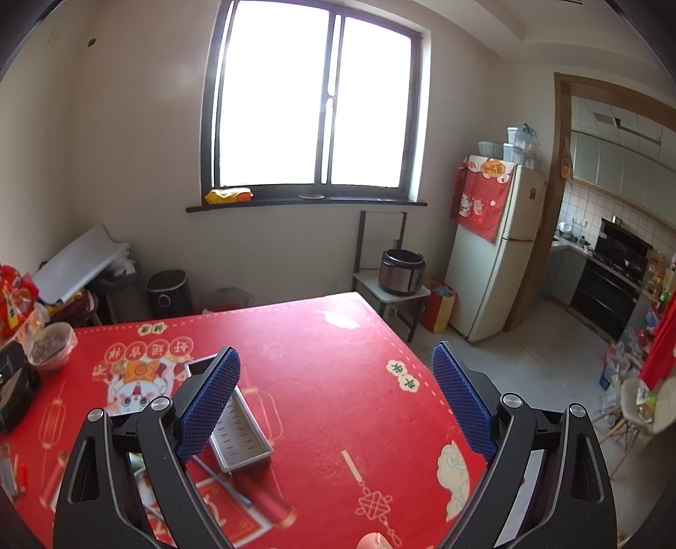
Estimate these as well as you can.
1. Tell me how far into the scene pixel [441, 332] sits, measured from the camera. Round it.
approximately 75 inches
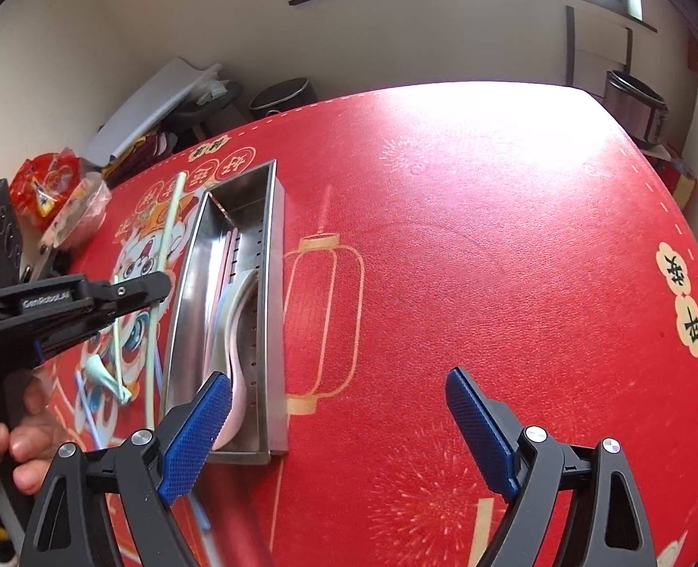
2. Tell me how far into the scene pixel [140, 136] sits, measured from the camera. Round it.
approximately 27 inches
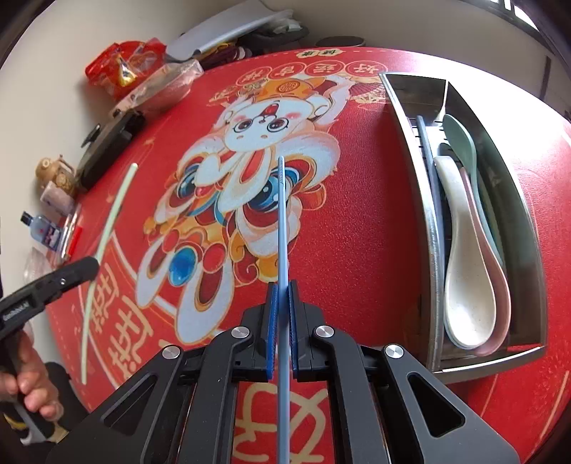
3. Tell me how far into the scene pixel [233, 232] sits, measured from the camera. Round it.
approximately 7 inches
